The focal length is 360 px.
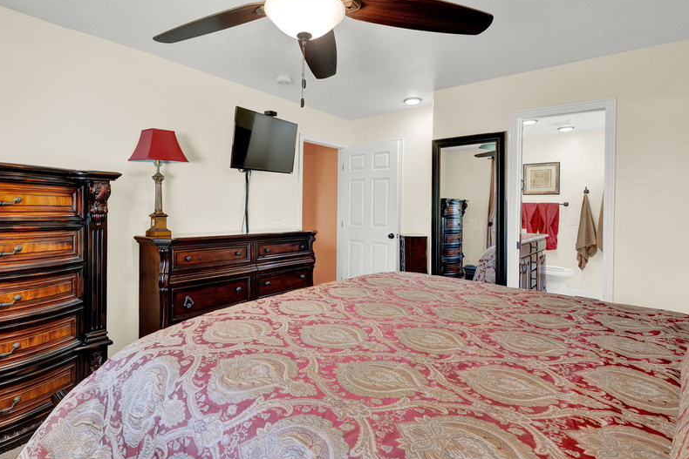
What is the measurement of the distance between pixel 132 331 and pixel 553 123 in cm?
522

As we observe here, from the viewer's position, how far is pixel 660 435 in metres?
0.66

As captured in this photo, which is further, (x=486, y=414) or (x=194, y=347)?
(x=194, y=347)

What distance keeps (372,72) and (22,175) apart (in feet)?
8.74

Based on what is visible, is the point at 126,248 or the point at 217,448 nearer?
the point at 217,448

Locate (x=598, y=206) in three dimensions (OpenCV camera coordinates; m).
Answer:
(3.31, -0.32, 5.04)

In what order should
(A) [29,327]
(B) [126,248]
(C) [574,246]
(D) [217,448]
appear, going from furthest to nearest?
(C) [574,246] → (B) [126,248] → (A) [29,327] → (D) [217,448]

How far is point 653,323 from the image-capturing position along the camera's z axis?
1.38 meters

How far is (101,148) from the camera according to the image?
8.19 ft

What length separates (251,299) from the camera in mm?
3152

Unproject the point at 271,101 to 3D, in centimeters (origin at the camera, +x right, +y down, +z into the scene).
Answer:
(-82, -142, 383)

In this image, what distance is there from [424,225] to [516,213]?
1091 mm

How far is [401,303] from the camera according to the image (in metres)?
1.51

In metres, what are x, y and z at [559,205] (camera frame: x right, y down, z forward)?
(3.00, -0.36, 5.35)

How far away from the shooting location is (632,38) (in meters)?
2.70

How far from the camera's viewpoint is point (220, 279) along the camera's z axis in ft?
9.28

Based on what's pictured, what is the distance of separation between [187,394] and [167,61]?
2976 mm

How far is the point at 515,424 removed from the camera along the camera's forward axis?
68 centimetres

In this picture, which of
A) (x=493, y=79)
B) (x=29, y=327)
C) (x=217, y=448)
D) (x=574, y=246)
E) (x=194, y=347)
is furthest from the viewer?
(x=574, y=246)

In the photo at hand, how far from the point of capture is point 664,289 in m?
2.88

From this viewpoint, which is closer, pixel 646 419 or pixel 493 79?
pixel 646 419

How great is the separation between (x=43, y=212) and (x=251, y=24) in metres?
1.72

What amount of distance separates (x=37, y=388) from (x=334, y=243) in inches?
151
